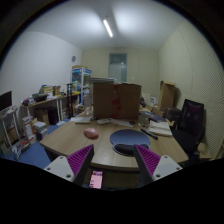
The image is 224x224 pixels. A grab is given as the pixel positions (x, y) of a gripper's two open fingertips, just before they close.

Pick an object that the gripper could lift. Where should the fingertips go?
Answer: [[83, 133], [98, 133]]

